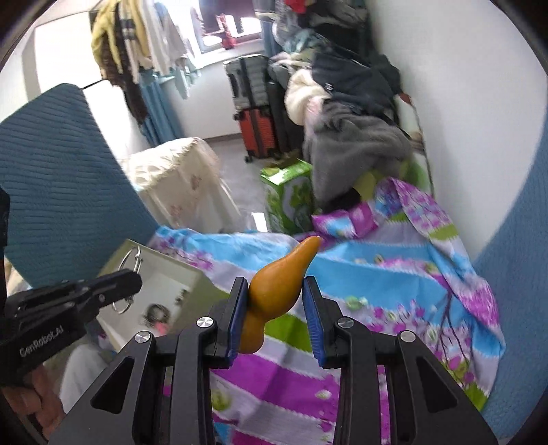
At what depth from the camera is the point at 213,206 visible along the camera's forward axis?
2.789 feet

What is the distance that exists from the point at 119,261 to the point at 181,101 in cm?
225.0

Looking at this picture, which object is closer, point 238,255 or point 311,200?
point 238,255

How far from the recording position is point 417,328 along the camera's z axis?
0.818ft

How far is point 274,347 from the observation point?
27.4cm

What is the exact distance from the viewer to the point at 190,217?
2.263 feet

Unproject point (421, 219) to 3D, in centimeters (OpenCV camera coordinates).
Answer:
(35.7, -2.2, 41.1)

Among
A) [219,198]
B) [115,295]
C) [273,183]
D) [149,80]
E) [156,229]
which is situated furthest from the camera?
[149,80]

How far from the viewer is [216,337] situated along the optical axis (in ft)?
0.24

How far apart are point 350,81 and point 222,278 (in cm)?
82.9

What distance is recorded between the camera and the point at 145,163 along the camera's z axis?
578 millimetres

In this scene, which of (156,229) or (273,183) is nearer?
(156,229)

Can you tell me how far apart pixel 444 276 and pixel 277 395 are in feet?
1.18

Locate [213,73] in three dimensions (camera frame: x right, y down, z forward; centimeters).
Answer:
(-59.3, -156.0, 162.4)

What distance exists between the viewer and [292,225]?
0.86 metres

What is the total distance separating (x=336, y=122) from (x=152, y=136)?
2.24 metres

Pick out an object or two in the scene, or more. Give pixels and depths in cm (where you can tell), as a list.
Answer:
- patterned cloth (387,274): 31.0 cm
- hoop (128,260)
- box (192,274)
- orange gourd-shaped pendant (279,286): 11.0 cm

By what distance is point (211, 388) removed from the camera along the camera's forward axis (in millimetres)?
236
